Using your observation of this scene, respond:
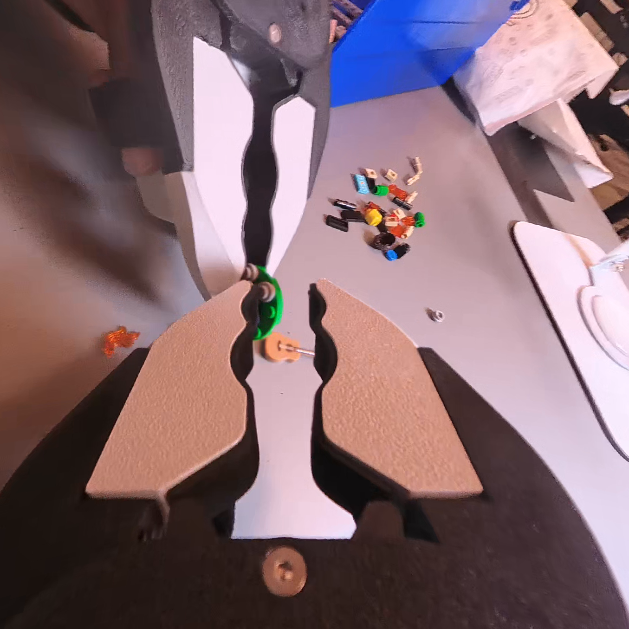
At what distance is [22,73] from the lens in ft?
0.61

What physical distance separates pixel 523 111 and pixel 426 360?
458 mm

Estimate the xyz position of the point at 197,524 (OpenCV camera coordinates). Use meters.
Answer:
(-0.018, 0.032, 0.057)

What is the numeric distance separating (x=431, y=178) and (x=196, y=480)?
1.138ft

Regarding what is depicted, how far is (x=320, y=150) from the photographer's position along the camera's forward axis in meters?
0.17

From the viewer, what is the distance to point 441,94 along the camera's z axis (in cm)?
44.9

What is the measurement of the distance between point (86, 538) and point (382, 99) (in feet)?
1.36

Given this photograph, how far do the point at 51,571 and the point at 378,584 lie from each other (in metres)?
0.04

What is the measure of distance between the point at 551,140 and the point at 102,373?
59.6cm

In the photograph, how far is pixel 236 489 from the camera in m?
0.07

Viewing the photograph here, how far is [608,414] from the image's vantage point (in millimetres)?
309

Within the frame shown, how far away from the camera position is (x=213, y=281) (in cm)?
14.0

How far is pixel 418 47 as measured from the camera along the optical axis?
1.054 ft

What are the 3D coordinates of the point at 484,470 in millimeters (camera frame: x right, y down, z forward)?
(29, 28, 69)

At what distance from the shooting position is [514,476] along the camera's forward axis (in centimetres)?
6.9

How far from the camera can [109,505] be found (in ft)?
0.19

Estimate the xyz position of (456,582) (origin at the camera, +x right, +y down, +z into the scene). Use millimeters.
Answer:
(18, 35, 51)
